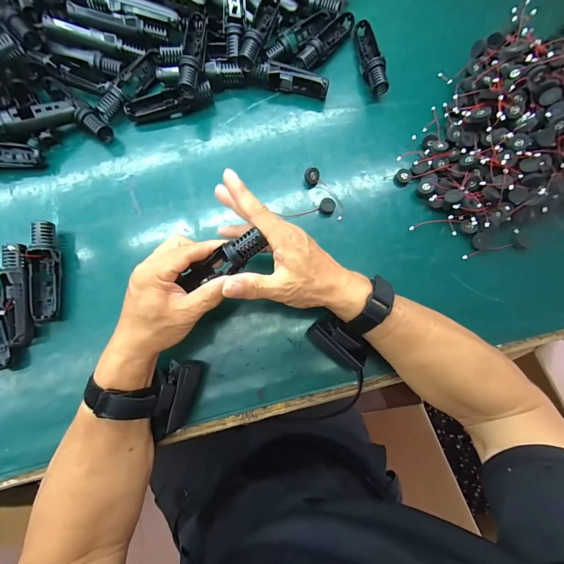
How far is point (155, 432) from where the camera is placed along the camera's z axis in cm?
30.6

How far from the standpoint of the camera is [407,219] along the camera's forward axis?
0.375m

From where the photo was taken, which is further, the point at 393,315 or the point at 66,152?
the point at 66,152

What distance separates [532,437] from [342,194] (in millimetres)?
321

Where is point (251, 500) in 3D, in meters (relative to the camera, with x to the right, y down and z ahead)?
(-0.044, 0.313, 0.395)

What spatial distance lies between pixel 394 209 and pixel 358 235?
6.6 centimetres

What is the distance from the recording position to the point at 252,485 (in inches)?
16.57

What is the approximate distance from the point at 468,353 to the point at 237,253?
0.244 metres

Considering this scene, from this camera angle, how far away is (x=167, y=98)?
38.6 centimetres

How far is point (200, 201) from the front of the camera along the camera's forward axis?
0.376 meters

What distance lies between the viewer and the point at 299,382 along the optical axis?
335 mm

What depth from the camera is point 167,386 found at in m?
0.282

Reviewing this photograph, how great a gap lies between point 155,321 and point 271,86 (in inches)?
14.57

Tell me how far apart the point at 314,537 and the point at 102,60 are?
2.085 feet

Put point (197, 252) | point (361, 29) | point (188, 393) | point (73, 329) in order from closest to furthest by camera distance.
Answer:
point (197, 252)
point (188, 393)
point (73, 329)
point (361, 29)

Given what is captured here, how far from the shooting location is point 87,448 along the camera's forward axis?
0.819ft

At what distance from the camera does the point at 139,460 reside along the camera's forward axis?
10.90 inches

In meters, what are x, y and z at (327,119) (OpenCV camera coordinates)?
(0.066, -0.237, 0.402)

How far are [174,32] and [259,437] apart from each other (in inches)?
25.94

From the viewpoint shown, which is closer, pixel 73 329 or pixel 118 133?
pixel 73 329

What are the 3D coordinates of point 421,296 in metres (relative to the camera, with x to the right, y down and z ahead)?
(0.181, 0.019, 0.358)

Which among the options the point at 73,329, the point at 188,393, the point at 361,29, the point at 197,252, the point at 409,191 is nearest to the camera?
the point at 197,252
